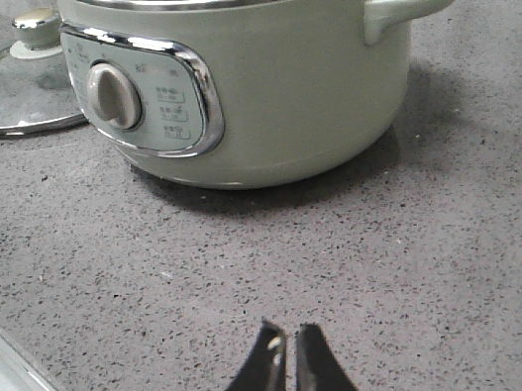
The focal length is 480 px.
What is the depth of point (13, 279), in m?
0.297
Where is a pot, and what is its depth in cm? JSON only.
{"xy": [214, 93], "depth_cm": 26.3}
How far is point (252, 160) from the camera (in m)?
0.296
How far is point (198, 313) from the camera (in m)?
0.267
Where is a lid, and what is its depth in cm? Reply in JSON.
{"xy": [21, 91], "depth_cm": 47.8}
